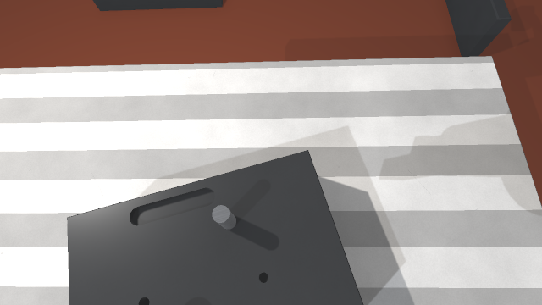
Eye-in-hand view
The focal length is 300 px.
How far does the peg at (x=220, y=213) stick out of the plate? 2.2 cm.
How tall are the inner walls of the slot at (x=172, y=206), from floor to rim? 0.4 cm.
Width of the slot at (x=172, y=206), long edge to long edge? 1.0 cm.
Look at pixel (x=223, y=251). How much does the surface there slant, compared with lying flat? 0°.
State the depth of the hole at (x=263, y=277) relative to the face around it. 0.4 cm.
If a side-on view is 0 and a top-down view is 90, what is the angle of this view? 68°.
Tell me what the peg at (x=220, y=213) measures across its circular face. 0.8 cm.
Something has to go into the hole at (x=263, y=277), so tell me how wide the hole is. 0.5 cm.
